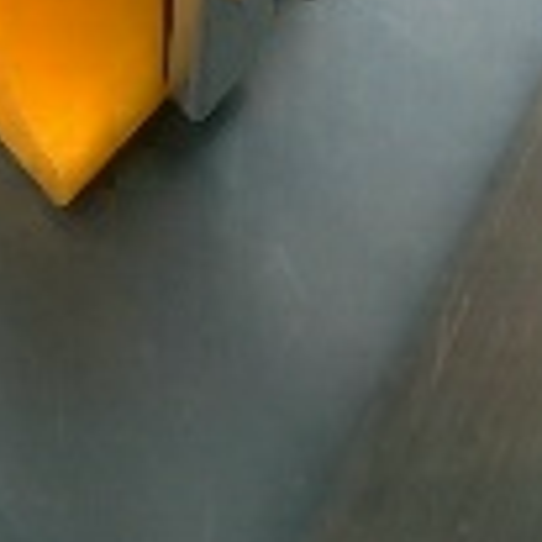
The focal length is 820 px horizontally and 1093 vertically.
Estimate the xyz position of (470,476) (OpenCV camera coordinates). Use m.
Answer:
(0.024, 0.018, 0.110)

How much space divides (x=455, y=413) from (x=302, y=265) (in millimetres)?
34

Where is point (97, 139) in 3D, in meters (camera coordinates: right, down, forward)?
(-0.029, -0.016, 0.134)

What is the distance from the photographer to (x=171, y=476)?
4.90 inches

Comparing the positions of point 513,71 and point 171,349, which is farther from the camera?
point 513,71

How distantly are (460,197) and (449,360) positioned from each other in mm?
36

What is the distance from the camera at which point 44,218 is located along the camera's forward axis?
0.134 meters

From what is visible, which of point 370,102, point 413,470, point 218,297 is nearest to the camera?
point 413,470

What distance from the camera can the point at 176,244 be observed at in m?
0.138

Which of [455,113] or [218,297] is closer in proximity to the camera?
[218,297]

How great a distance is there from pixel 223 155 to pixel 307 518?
48 mm

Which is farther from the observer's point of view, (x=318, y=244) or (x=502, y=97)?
(x=502, y=97)

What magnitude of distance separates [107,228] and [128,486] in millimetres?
33

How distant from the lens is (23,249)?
5.15 inches

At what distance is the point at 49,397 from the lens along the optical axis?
124 mm

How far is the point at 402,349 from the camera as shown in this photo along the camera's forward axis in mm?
141

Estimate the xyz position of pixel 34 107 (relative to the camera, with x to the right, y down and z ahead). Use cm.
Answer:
(-3.8, -1.9, 12.7)

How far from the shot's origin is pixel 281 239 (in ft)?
0.469

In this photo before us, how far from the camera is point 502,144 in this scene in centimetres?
16.0

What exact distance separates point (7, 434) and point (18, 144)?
0.035 metres

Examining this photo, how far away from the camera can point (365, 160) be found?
0.152 meters

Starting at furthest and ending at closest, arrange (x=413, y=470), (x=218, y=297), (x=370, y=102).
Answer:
(x=370, y=102) > (x=218, y=297) > (x=413, y=470)
